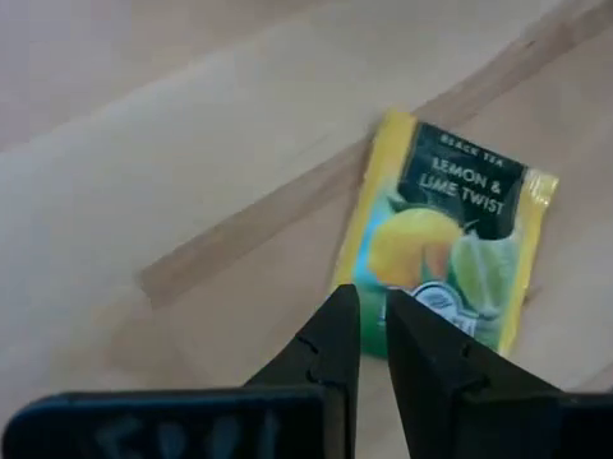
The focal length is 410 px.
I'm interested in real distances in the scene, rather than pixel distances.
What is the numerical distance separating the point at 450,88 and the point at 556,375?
10.6 cm

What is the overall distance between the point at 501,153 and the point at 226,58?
3.78 inches

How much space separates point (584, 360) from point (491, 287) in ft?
0.158

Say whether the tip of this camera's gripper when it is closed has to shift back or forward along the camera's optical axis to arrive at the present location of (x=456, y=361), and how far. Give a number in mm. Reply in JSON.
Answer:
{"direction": "back", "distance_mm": 42}

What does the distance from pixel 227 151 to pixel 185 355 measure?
59 millimetres

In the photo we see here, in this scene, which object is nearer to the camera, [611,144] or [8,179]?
[8,179]

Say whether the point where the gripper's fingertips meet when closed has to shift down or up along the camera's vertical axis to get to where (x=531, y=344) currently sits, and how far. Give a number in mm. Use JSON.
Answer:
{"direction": "down", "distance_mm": 20}

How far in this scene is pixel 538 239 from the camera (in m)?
0.137

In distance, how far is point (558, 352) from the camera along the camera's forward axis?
0.137m

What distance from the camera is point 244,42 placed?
127mm

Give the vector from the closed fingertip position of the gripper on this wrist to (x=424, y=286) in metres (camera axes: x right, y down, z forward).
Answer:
(0.018, -0.002, 0.017)

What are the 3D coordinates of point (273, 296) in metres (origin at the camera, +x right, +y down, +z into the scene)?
(-0.009, 0.019, 0.121)

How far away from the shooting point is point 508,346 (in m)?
0.131

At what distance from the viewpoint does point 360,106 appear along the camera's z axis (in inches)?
5.18

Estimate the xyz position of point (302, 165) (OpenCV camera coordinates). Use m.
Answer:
(-0.001, -0.020, 0.126)

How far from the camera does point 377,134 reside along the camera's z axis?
131mm

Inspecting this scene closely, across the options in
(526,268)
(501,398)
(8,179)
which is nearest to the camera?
(501,398)

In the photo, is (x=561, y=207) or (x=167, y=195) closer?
(x=167, y=195)

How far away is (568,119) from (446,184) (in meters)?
0.061

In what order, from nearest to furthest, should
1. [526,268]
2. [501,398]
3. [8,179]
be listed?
[501,398] → [8,179] → [526,268]

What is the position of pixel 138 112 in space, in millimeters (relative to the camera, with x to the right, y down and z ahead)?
(-47, -33, 119)

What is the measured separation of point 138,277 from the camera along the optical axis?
0.379 ft

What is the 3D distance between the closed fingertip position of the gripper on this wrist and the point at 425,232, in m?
0.033

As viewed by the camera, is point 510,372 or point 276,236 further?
point 276,236

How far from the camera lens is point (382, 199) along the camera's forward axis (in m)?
0.127

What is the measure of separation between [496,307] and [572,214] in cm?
4.9

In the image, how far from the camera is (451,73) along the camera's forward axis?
139 millimetres
